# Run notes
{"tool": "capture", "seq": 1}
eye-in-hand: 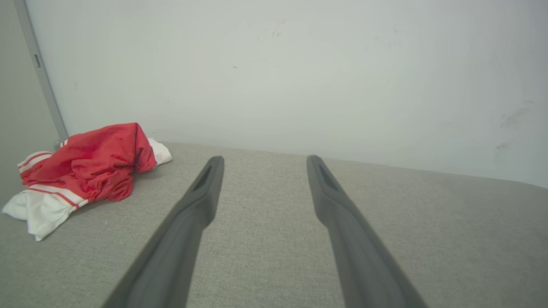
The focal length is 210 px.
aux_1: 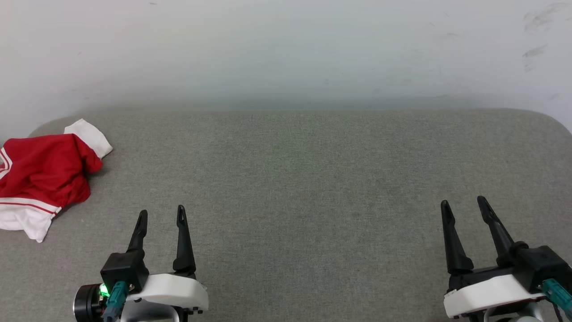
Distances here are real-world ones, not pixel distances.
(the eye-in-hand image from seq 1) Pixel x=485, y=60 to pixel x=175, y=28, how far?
84.1cm
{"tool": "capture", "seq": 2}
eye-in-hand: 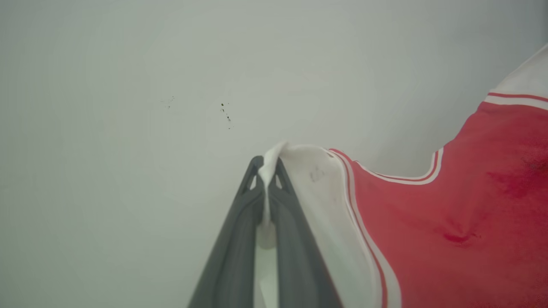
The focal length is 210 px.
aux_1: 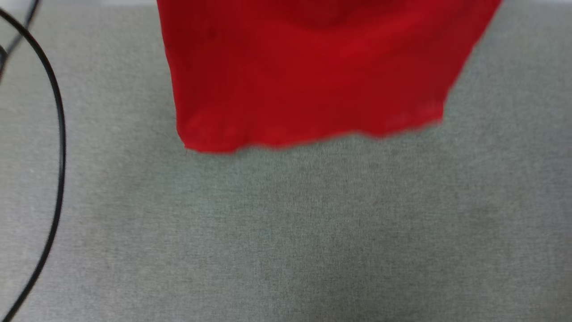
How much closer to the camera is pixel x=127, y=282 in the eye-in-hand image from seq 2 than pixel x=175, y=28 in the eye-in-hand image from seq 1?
15.6cm
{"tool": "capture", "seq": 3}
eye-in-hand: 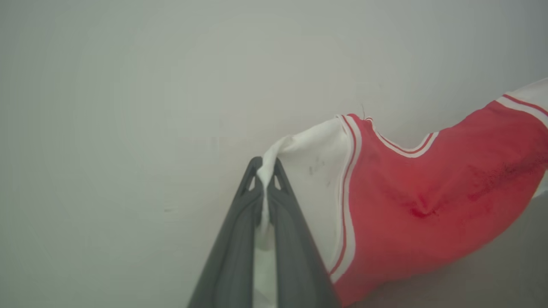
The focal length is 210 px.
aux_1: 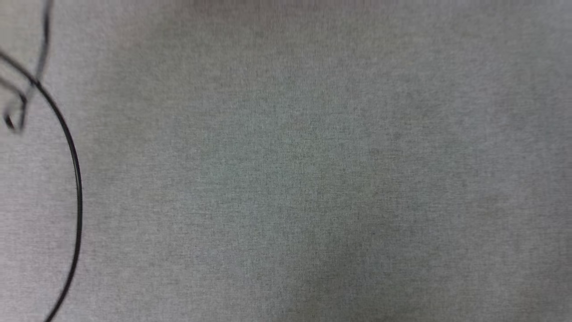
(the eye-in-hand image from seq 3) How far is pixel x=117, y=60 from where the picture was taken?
22.2cm
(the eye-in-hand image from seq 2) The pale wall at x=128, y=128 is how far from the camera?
36.1cm
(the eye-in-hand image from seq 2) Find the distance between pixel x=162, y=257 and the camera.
40.4cm
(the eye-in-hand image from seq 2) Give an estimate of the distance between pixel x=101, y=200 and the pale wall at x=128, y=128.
14.1cm
